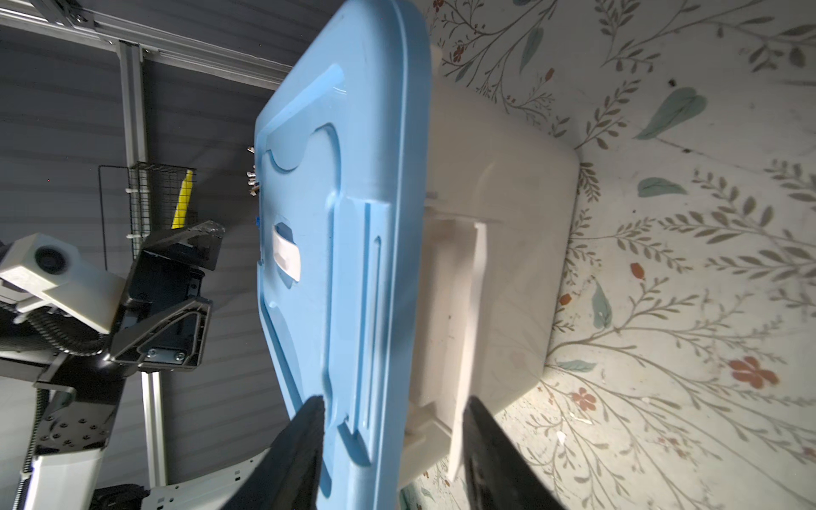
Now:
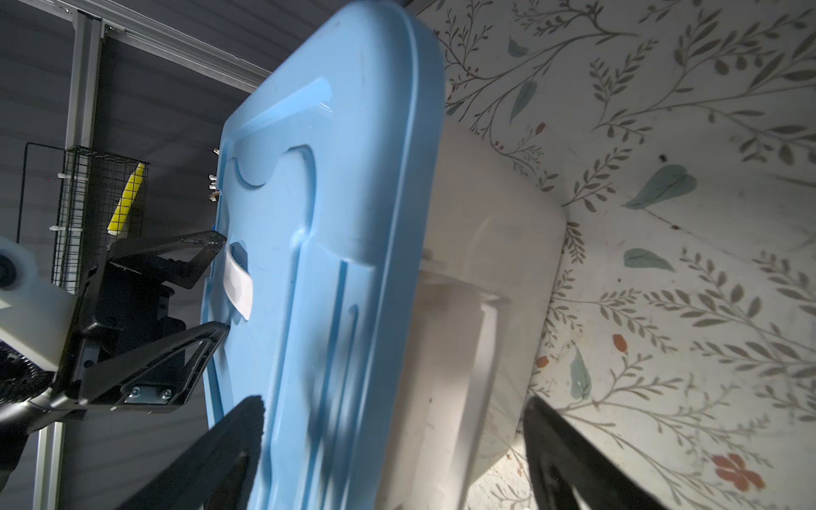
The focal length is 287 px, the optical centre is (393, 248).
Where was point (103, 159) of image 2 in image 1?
[159, 171]
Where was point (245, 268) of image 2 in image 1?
[291, 240]
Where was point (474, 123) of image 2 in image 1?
[485, 80]
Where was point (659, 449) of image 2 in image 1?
[679, 362]
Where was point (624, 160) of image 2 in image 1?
[633, 92]
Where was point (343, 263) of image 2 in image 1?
[367, 205]
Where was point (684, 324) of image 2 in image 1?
[699, 243]
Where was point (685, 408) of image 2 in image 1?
[702, 322]
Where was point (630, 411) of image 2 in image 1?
[650, 332]
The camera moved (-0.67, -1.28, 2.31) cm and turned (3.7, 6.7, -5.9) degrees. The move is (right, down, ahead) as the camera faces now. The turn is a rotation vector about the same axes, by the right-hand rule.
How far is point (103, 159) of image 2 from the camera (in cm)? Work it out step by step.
In image 1: (159, 171)
Lens distortion: small
Without the rotation = (159, 171) rotated by (-3.7, -6.7, 5.9) degrees = (112, 156)
Parallax in x = 112 - 103 = 9 px, too small to triangulate
Depth ≈ 54.6 cm
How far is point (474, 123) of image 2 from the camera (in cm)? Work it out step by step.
In image 1: (485, 80)
Lens distortion: small, but non-square pixels can throw off triangulation
Depth ≈ 27.1 cm
